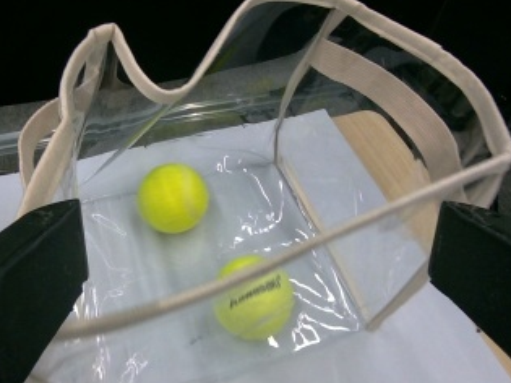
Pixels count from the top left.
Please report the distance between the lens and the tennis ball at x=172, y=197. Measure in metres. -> About 0.332 metres
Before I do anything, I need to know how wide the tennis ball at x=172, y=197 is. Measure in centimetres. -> About 6.8 centimetres
